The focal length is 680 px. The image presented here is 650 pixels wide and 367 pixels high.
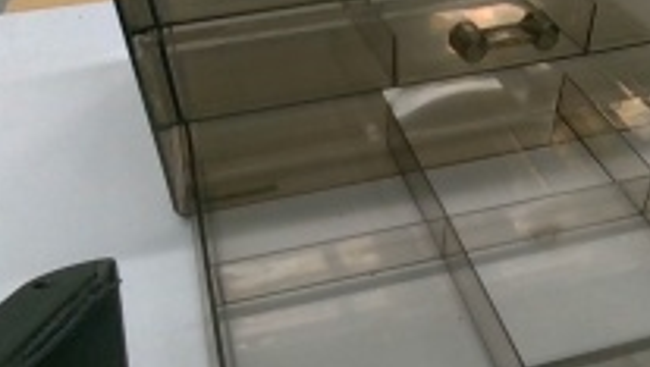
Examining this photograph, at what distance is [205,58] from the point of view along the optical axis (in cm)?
21.4

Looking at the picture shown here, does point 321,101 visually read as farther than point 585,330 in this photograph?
Yes

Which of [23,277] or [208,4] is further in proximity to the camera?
[23,277]

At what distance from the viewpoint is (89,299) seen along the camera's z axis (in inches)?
3.12

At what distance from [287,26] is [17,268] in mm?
122

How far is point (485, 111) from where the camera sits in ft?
0.82

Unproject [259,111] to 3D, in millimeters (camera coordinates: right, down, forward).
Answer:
(-21, -23, 228)

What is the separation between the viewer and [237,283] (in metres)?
0.22

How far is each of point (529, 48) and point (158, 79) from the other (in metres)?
0.12

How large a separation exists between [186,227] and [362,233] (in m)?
0.06

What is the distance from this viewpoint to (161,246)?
0.775 ft

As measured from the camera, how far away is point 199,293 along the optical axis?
0.717 ft

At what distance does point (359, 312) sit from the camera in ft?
0.68

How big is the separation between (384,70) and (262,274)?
0.258 ft

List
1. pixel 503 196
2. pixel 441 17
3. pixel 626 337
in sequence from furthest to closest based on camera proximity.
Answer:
pixel 503 196 → pixel 441 17 → pixel 626 337

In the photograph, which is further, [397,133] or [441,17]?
[397,133]

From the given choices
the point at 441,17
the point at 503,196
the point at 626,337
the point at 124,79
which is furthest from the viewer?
the point at 124,79

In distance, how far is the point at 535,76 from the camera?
0.806 feet

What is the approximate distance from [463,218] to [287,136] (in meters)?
0.07

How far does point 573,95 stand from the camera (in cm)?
25.4

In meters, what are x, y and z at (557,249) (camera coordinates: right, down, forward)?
(0.077, 0.022, 0.223)

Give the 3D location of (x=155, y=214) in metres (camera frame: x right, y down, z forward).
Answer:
(-0.062, 0.012, 0.251)

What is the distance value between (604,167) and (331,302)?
0.12m
